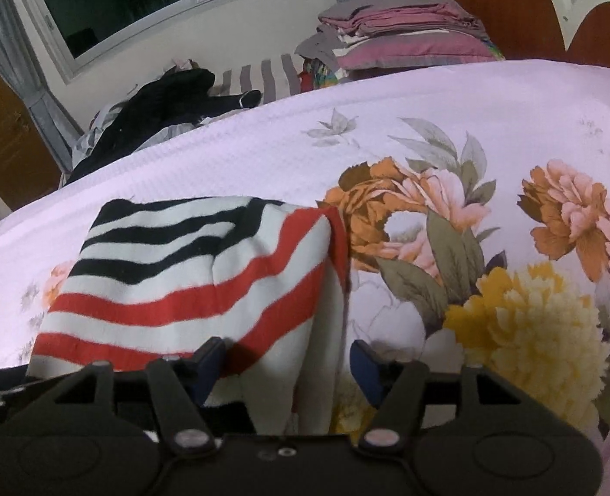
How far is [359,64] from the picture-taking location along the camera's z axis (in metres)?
0.68

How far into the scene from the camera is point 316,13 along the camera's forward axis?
1369 mm

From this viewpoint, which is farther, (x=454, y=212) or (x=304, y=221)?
(x=454, y=212)

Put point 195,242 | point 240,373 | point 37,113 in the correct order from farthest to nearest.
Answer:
1. point 37,113
2. point 195,242
3. point 240,373

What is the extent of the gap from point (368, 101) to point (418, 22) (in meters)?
0.59

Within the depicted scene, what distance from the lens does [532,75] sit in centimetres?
30.9

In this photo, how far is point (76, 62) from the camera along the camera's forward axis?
1310 millimetres

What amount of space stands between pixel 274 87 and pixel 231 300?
48.80 inches

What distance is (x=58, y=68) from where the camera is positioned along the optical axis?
4.202ft

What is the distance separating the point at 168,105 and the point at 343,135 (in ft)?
3.24

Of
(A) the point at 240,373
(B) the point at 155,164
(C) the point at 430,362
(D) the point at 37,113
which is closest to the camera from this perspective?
(A) the point at 240,373

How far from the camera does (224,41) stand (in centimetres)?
142.4

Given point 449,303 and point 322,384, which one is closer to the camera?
point 322,384

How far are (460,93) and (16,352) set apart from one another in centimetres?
58.9

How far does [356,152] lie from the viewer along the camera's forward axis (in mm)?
289

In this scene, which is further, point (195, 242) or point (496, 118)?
point (496, 118)

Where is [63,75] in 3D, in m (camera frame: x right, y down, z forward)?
(-1.419, -1.081, 1.324)

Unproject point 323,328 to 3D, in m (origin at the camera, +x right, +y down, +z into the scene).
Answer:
(0.010, 0.041, 0.163)

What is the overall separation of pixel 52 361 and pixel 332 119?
0.34 meters

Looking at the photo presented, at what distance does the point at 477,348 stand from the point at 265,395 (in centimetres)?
12.0

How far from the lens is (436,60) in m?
0.66

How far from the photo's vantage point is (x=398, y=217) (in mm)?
231

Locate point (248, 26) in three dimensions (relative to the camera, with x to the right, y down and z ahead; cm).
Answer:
(-27.4, -117.0, 138.5)
